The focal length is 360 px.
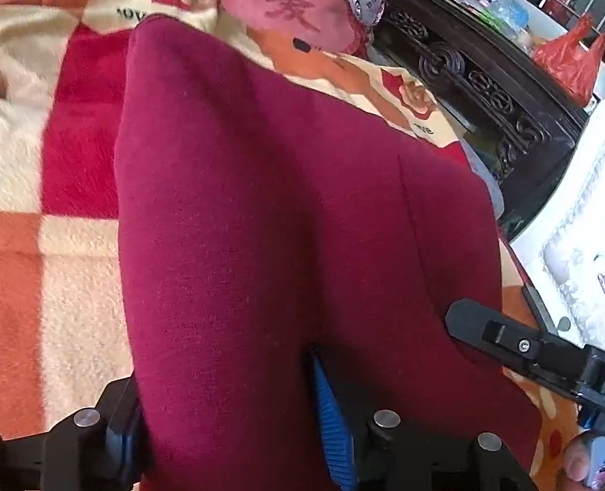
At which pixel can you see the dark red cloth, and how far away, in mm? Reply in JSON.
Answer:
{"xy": [269, 212], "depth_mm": 113}

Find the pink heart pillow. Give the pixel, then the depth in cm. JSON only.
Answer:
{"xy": [291, 11], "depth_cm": 66.6}

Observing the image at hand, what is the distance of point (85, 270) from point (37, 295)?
0.087 ft

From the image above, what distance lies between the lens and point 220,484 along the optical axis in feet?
0.25

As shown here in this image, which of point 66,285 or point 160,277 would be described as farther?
point 66,285

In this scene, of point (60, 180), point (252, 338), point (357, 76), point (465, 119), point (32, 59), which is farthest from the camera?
point (465, 119)

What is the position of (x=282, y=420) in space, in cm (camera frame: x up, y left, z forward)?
(-4.7, 0.4, 9.0)

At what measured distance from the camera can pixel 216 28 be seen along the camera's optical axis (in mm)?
375

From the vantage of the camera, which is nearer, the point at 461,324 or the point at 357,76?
the point at 461,324

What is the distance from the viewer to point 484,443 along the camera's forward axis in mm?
70

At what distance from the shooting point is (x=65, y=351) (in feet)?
0.42

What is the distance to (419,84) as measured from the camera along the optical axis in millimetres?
705

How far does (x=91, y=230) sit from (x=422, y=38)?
1.23 metres

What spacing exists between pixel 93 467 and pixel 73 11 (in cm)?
41.1

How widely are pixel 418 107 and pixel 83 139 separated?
0.65 meters

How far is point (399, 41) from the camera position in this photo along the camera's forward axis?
110.2 cm

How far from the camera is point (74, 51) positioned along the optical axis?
0.26 metres

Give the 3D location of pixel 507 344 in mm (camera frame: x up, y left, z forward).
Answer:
(-40, -91, 135)

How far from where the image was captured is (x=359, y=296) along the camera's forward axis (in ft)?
0.44
